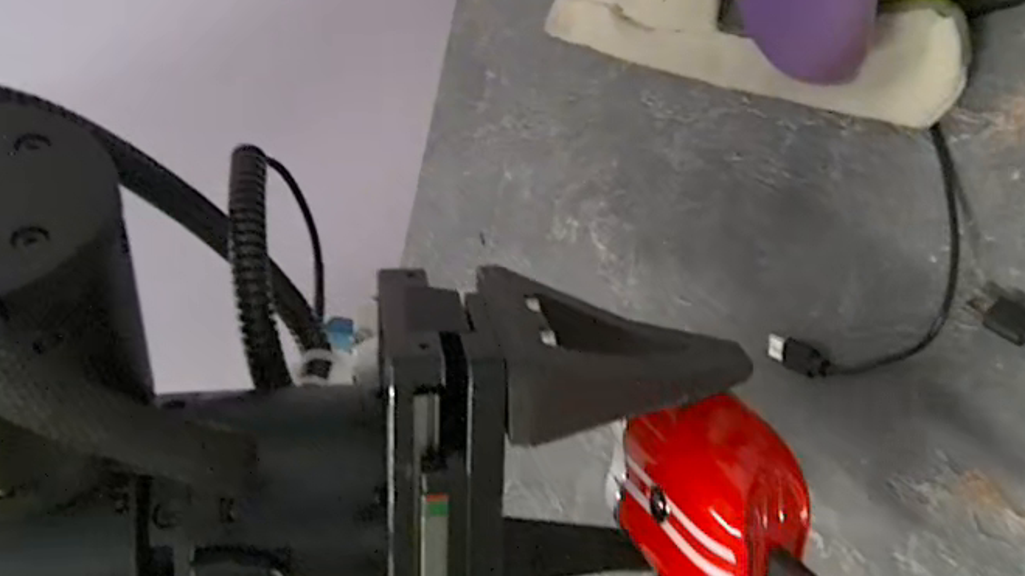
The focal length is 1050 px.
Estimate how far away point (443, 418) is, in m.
0.235
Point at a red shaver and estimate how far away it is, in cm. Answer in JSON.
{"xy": [724, 514], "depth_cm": 25.9}
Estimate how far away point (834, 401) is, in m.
0.340
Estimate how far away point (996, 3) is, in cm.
29.8
